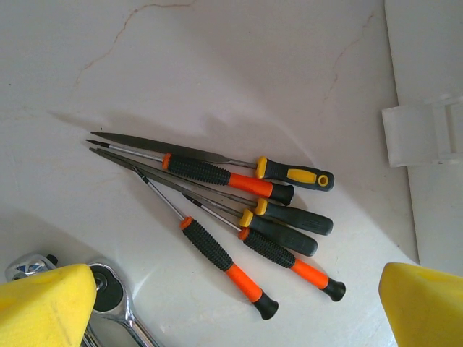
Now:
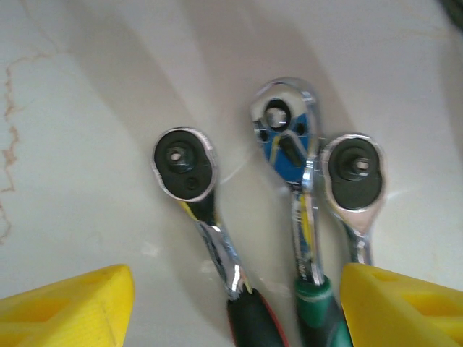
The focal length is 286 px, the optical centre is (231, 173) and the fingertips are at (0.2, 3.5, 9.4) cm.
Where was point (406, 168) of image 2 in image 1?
[145, 258]
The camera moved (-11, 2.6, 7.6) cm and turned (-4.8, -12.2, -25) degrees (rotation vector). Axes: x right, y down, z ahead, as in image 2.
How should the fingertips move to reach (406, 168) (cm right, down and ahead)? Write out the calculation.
In image 1: (145, 258)
Lens distortion: small
With the camera's turn undone = (145, 258) rotated by (4.8, 12.2, 25) degrees = (187, 201)
Shift in x = 187 − 406 = -219 px
Pixels from centre = 187 − 231 = -44 px
Depth = (focal length × move right − pixels from centre × move ahead) ÷ shift = (286 × (-11) − (-44) × 7.6) ÷ (-219) = (-3146 − (-334.4)) ÷ (-219) = -2811.6 ÷ (-219) = 12.8 cm
Right of the camera = (x − centre x) × depth ÷ focal length = (406 − 231) × 12.8 ÷ 286 = 7.8 cm
Down from the camera = (y − centre y) × depth ÷ focal length = (168 − 173) × 12.8 ÷ 286 = -0.2 cm
From the fingertips = (right, down, depth) − fingertips = (7.8, -0.2, 12.8) − (0.2, 3.5, 9.4) = (7.6, -3.7, 3.4) cm
If I closed now, would that point be between the fingertips? no
